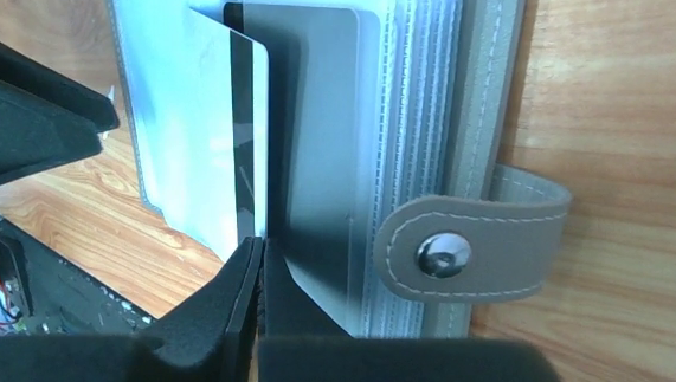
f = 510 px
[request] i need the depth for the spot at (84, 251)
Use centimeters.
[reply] 31 centimeters.
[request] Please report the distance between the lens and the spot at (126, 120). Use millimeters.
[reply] About 223 millimeters.
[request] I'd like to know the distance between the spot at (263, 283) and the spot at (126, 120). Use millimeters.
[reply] My estimate is 152 millimeters.
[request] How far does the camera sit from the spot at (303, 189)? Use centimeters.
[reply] It's about 14 centimeters away.
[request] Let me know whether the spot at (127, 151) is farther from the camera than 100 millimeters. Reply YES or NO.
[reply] YES
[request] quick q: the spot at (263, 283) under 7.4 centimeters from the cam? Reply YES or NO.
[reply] NO
